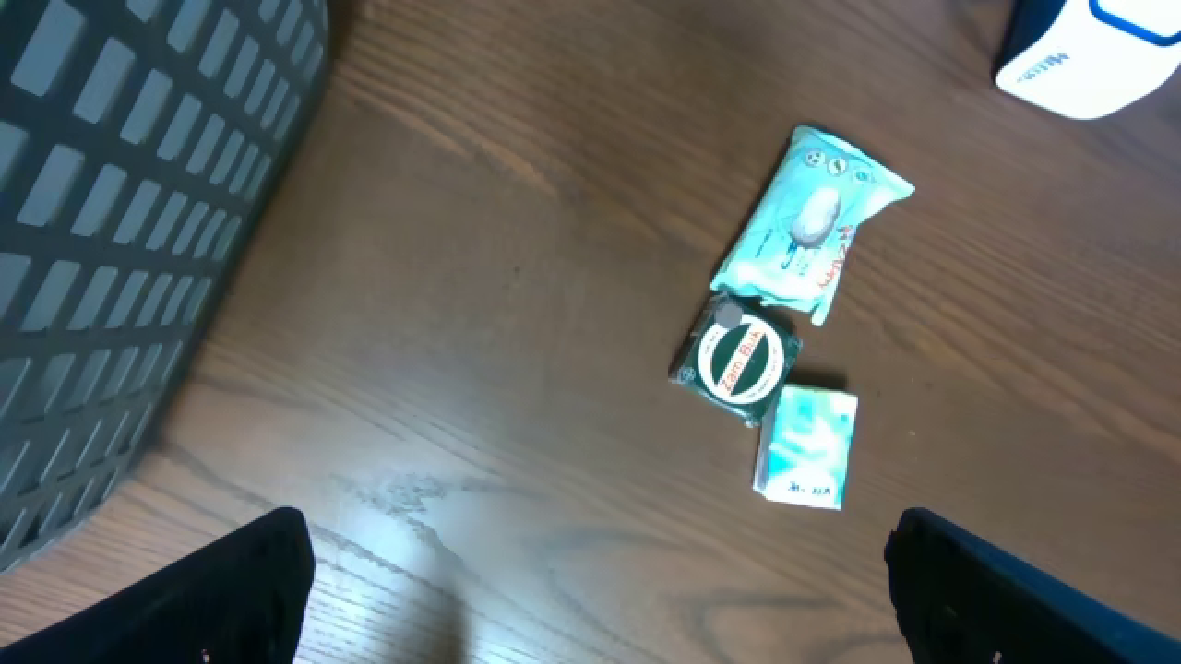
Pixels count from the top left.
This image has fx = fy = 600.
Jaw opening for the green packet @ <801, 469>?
approx. 5.5 cm
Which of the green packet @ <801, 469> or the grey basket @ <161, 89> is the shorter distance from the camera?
the grey basket
